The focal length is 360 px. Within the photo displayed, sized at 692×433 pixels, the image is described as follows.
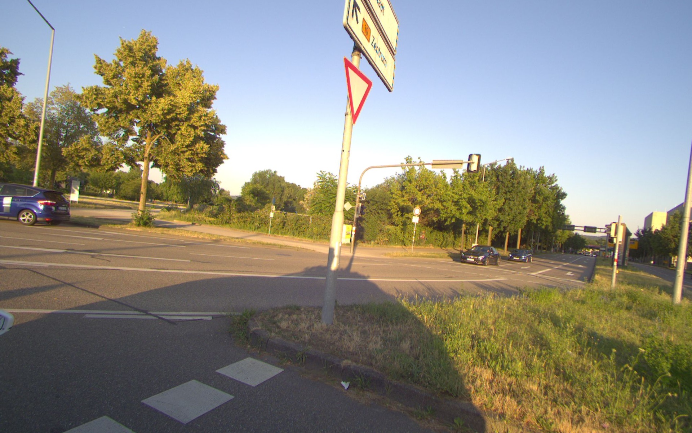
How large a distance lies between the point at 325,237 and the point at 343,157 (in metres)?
25.1

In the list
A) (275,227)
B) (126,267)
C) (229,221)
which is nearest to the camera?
(126,267)

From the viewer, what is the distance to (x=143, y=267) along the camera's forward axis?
8.55 metres

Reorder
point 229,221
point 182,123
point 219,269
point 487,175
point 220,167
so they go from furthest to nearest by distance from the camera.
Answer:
point 487,175
point 229,221
point 220,167
point 182,123
point 219,269

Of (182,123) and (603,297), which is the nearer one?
(603,297)

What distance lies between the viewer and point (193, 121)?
18550mm

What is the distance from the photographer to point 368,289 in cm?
929

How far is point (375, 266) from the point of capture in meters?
16.3

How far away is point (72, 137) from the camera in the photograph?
89.3 feet

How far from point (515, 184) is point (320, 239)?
23.3 meters

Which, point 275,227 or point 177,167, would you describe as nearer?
point 177,167

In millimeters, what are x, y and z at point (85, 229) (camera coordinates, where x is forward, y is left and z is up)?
(16641, 12249, -155)

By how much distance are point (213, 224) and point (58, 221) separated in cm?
1463

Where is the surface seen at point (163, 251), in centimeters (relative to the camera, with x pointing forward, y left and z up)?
(1222, 633, -82)

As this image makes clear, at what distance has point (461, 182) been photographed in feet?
113

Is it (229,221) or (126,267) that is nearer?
(126,267)

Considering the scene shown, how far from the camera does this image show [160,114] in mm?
17398

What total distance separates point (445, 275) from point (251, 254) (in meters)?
8.31

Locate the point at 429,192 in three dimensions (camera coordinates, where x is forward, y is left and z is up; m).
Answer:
(36.36, -8.42, 3.31)

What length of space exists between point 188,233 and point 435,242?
28.8 meters

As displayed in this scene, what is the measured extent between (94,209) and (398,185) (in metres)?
27.2

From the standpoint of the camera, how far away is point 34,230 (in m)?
13.5

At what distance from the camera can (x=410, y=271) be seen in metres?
15.7
